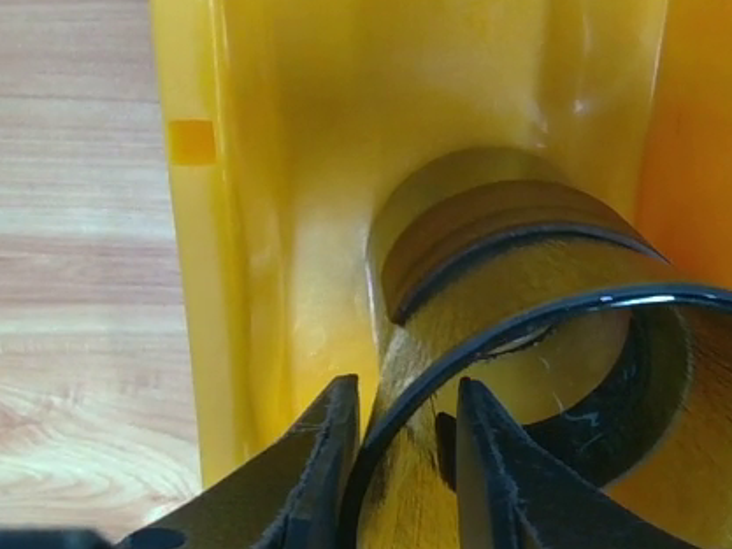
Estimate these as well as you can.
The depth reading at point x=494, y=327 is 0.114 meters.
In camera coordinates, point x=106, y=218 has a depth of 0.206 meters.
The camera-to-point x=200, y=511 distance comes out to 0.083 meters.
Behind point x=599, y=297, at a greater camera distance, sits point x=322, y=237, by 0.097 meters.
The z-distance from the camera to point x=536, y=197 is 0.167 meters.
